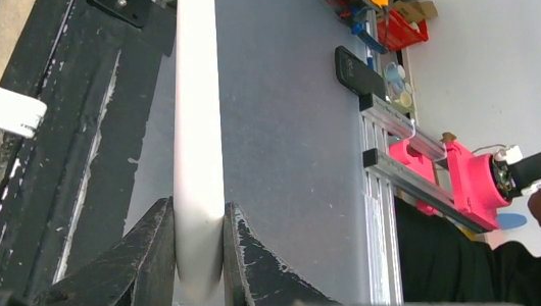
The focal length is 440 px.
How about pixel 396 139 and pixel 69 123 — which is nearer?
pixel 69 123

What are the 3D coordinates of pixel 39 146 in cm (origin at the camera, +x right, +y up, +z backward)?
(-20.6, 0.6, -37.1)

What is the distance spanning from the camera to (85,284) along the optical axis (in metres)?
0.076

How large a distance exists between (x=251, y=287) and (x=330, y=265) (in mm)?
553

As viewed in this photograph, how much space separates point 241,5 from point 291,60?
0.116m

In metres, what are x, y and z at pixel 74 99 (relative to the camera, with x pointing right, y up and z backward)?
(-0.191, 0.052, -0.408)

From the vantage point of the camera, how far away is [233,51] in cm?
59.8

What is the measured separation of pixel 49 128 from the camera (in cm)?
38.2

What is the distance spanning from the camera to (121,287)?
7.5 cm

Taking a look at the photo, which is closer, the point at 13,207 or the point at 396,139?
the point at 13,207

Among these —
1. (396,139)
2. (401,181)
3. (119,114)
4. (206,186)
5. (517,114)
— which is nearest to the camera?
(206,186)

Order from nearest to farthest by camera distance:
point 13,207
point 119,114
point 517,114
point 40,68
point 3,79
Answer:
point 13,207, point 3,79, point 40,68, point 119,114, point 517,114

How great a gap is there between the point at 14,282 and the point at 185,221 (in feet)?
0.900

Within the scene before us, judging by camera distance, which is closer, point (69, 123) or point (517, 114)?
point (69, 123)

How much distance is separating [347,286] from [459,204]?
381 millimetres

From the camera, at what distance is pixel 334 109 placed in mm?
740

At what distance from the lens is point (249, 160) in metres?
0.554

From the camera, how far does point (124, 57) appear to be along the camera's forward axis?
18.25 inches

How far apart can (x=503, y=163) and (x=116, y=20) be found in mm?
763

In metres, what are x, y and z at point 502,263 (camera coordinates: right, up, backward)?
(0.457, -0.219, -0.931)

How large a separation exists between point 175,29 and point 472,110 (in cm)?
239.4

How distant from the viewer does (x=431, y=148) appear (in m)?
0.920

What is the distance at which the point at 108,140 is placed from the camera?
0.419 metres
